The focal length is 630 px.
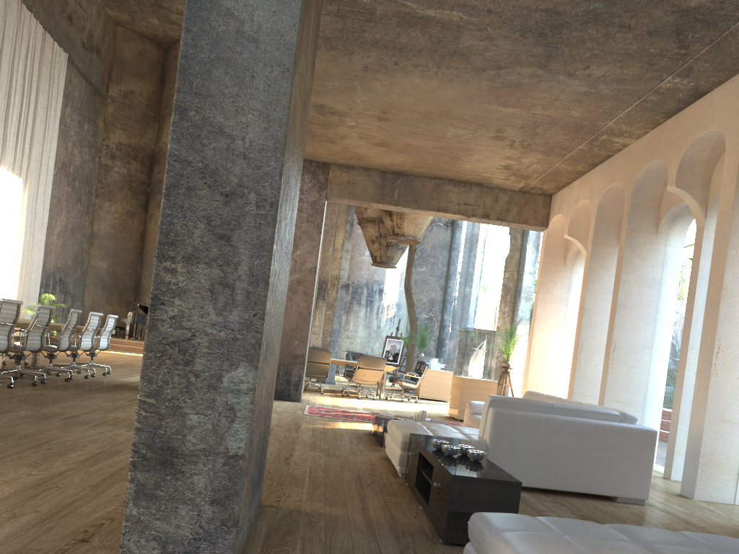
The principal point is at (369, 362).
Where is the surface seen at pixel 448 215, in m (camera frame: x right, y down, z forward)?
(1.29, -2.41, 10.35)

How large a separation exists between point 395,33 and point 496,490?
447 cm

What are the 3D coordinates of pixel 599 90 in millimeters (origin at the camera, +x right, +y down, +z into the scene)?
(2320, -2749, 6403)

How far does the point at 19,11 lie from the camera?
16.1 metres

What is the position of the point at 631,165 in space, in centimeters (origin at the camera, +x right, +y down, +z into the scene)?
(316, -237, 763)

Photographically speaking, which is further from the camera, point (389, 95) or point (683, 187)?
point (389, 95)

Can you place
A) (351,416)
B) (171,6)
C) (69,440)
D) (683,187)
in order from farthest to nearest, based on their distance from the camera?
(171,6) > (351,416) > (683,187) > (69,440)

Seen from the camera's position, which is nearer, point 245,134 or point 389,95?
point 245,134

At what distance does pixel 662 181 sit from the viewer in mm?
7463

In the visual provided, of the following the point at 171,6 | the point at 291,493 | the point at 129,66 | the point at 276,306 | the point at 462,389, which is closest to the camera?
the point at 276,306

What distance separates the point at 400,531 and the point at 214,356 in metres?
1.53

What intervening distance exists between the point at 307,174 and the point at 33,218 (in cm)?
1185

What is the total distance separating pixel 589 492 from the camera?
16.4 feet

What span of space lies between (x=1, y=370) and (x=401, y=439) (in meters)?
5.78

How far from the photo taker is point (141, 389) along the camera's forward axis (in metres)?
2.45

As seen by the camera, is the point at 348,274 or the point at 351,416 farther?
the point at 348,274

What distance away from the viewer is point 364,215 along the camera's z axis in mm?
19069

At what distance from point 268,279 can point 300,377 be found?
773 cm

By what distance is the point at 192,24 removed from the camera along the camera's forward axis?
2.43 metres

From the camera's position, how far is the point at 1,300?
6.92 metres

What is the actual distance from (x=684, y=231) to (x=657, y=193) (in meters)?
27.7

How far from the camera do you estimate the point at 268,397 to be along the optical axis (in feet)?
10.4

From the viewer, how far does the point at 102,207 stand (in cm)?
2319
